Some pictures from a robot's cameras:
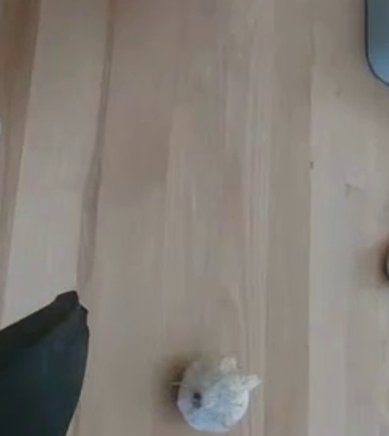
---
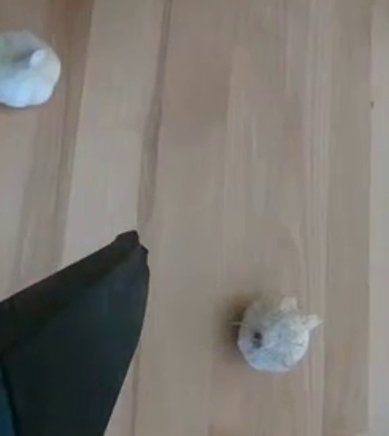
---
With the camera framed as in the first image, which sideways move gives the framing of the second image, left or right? left
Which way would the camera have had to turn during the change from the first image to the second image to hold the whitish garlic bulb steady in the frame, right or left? right
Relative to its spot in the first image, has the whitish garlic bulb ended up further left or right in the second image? right
